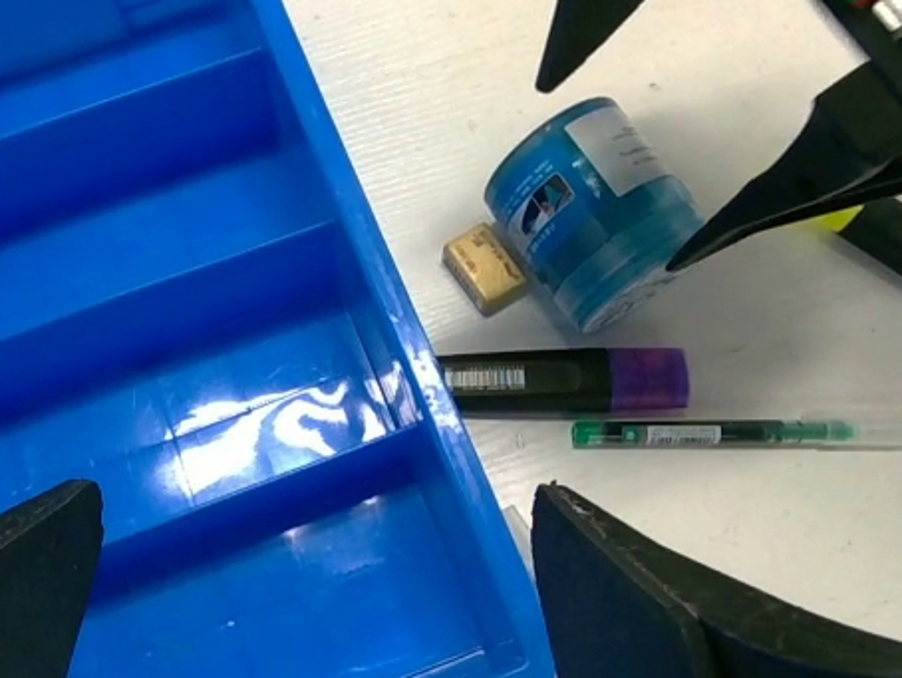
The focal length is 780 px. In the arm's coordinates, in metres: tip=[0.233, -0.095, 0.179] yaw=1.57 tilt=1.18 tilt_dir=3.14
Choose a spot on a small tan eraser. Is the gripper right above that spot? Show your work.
Small tan eraser: at (477, 259)
Where the gripper would land: (329, 575)
Offset right in the image ~ 0.064 m
Offset up in the image ~ 0.133 m
Image right, in the arm's axes = (cos(yaw), sin(yaw)) = (cos(1.57), sin(1.57)) = (0.001, 1.000)
Image up, in the arm's axes = (-sin(yaw), cos(yaw)) = (-1.000, 0.001)
Move = offset right * image right + offset up * image up = 0.064 * (0.001, 1.000) + 0.133 * (-1.000, 0.001) = (-0.133, 0.064) m
Target = tip + move = (0.233, -0.095) + (-0.133, 0.064) = (0.100, -0.031) m
Length of the move = sqrt((-0.133)**2 + 0.064**2) = 0.148 m
Lined up (within 0.02 m)? 0.148 >= 0.02, so no
